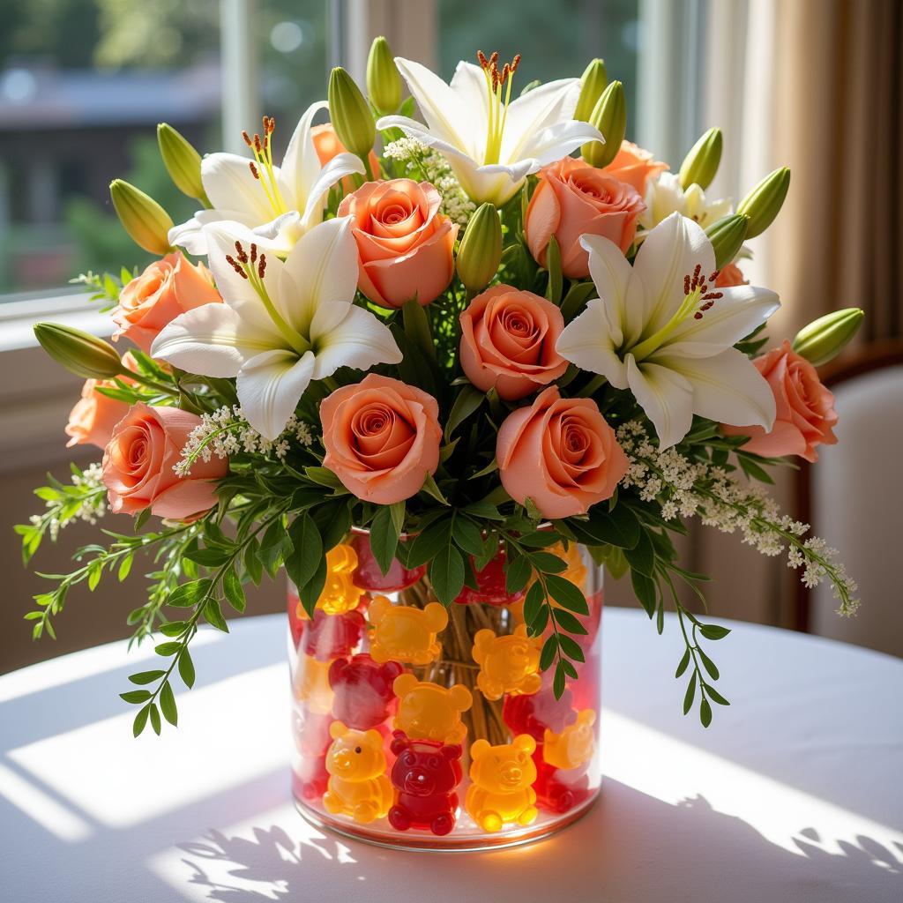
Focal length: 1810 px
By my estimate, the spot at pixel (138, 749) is 115.8 centimetres from the camera.
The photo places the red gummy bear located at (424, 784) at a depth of 100.7 centimetres.
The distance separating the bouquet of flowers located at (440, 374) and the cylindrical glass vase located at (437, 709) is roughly 18.6 centimetres.
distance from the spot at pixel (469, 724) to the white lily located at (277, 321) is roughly 25.7 centimetres
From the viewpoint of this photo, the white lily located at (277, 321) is 94.5 centimetres away.
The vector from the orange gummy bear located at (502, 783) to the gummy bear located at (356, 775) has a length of 8.4 centimetres.
